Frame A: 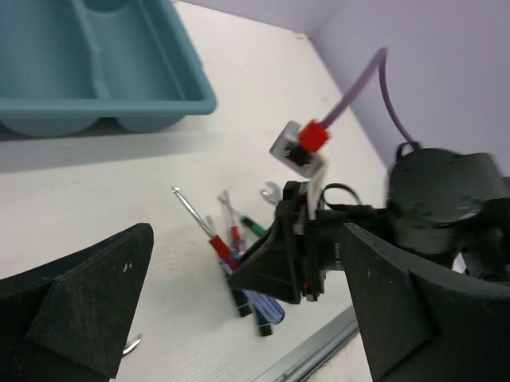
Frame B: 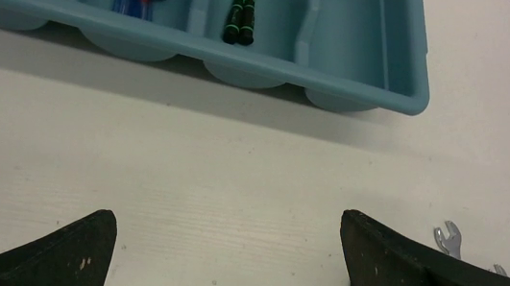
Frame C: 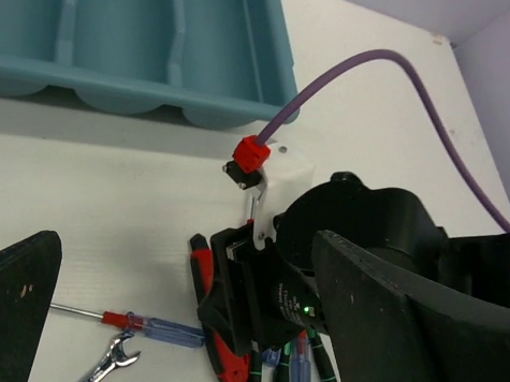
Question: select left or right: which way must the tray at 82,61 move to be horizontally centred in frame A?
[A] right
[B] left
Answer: [A] right

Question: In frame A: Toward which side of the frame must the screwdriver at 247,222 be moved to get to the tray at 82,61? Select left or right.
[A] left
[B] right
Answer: [A] left

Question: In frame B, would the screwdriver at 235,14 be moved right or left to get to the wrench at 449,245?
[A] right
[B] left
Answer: [A] right

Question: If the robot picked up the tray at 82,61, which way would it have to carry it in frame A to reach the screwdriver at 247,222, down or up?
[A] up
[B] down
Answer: [B] down

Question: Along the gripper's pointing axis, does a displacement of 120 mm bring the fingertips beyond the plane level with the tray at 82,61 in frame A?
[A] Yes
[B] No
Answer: [B] No

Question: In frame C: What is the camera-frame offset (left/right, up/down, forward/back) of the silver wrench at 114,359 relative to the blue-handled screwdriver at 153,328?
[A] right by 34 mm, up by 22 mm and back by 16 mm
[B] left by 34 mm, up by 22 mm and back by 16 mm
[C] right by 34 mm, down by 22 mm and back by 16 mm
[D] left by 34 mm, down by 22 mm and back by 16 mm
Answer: [D] left by 34 mm, down by 22 mm and back by 16 mm

